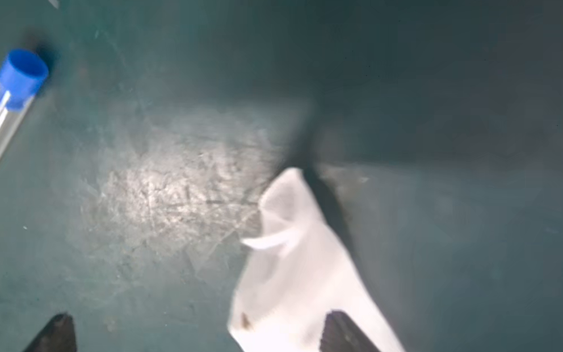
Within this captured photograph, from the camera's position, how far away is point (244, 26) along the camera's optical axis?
0.410 ft

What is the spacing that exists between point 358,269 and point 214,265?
0.183 ft

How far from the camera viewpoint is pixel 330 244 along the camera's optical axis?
0.476 feet

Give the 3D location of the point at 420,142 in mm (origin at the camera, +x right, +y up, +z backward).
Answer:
(43, 11, -138)

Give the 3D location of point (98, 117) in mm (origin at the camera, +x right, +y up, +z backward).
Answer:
(-74, 22, -142)

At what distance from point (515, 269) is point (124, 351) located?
0.168 metres

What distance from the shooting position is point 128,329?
186 mm

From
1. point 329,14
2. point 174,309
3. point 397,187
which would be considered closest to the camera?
point 329,14

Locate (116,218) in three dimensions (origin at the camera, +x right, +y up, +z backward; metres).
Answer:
(-0.073, -0.018, -0.160)

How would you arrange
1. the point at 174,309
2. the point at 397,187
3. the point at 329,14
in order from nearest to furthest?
the point at 329,14 < the point at 397,187 < the point at 174,309

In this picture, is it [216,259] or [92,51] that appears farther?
[216,259]

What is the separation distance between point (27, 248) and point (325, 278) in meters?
0.142

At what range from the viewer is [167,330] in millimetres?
183

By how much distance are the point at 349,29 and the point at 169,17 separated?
0.060 metres

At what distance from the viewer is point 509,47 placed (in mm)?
125

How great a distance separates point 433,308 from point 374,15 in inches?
3.98

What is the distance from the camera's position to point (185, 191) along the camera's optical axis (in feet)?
0.498

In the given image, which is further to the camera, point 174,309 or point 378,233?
point 174,309

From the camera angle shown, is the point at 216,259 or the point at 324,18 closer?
the point at 324,18

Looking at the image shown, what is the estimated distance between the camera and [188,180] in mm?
150

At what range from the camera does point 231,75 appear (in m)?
0.132

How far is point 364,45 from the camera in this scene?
12.6 cm

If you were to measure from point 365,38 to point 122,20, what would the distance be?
84mm
